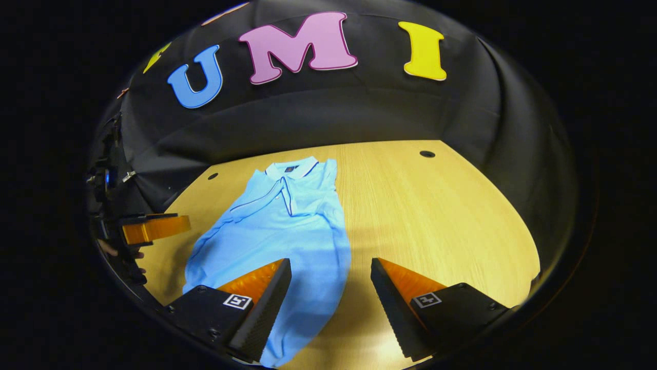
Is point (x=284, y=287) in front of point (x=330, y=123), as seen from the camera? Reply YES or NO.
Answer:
YES
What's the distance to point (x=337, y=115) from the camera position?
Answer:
About 0.521 meters
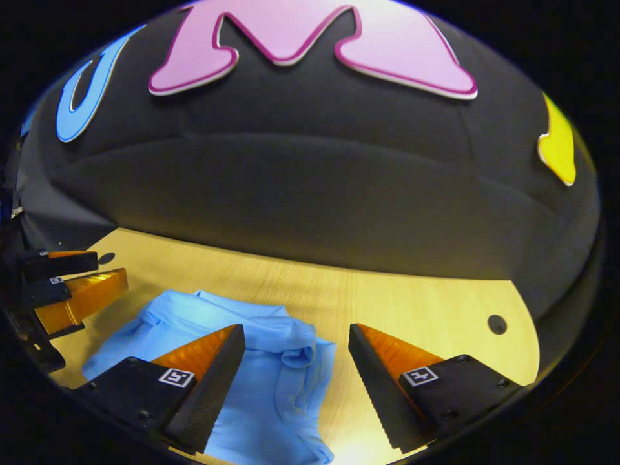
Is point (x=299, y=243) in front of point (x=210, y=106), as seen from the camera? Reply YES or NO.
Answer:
NO
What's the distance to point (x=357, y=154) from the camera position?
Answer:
About 0.202 meters
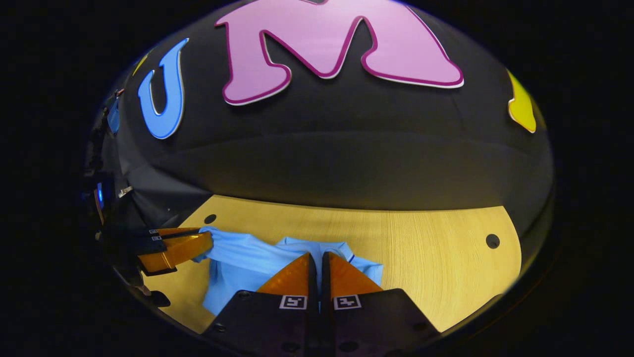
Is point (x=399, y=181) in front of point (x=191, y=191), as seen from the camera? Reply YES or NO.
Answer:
YES
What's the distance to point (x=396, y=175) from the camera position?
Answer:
About 0.271 meters
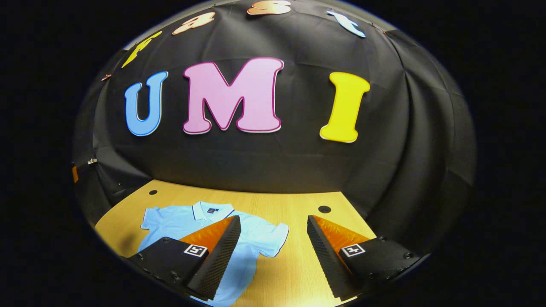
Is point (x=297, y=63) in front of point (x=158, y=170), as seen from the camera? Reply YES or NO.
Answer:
YES
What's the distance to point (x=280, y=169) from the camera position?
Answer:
About 0.555 meters
